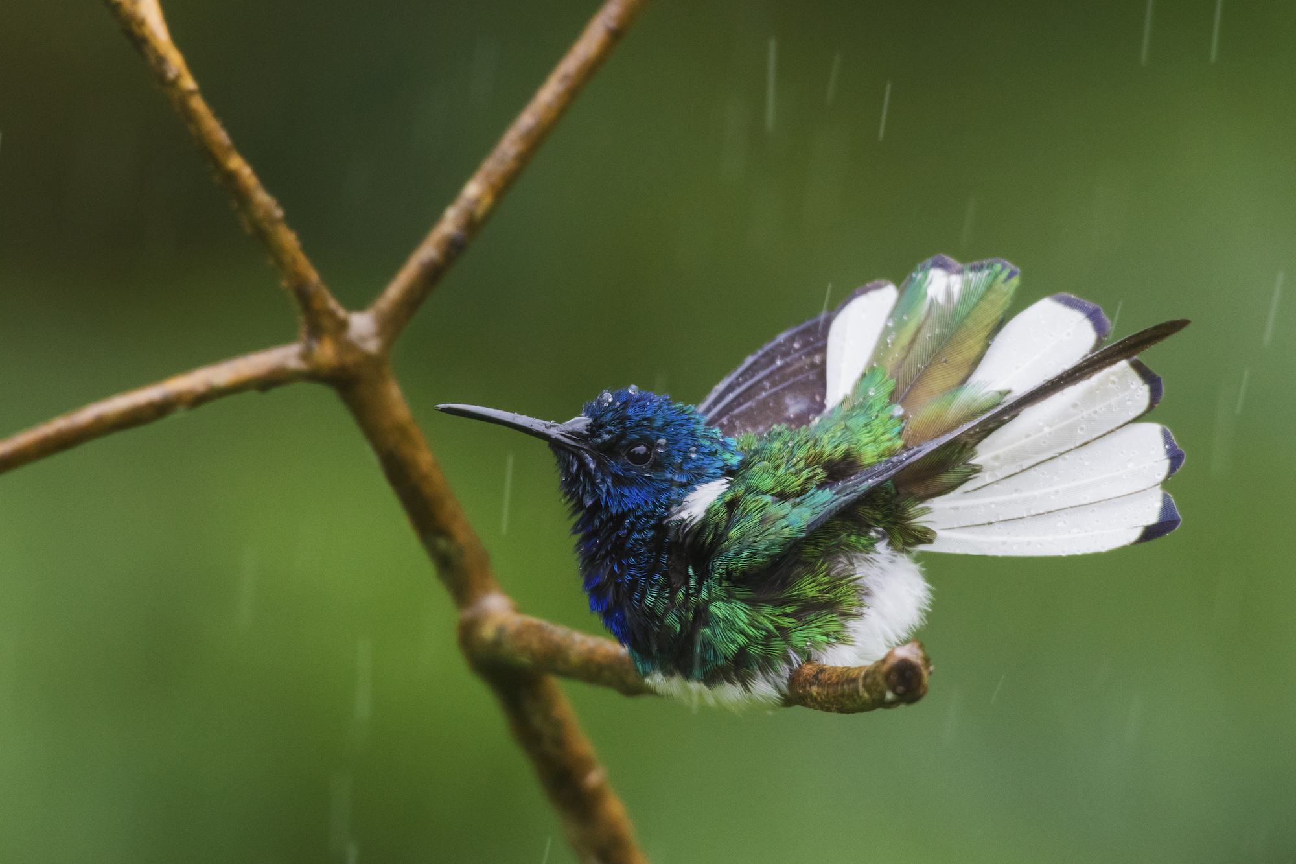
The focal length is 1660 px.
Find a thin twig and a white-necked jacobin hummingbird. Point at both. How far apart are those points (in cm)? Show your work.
Thin twig: pixel (618, 672), depth ≈ 22.0 cm
White-necked jacobin hummingbird: pixel (858, 474), depth ≈ 21.1 cm
Gap across the image ≈ 4.0 cm
Depth gap = 22.0 - 21.1 = 0.9 cm
Total distance = √(gap across the image² + depth gap²) = √(4.0² + 0.9²) = 4.1 cm
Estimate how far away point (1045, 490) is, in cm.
22.1
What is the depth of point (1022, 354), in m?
0.216
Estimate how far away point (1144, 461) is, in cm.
21.3
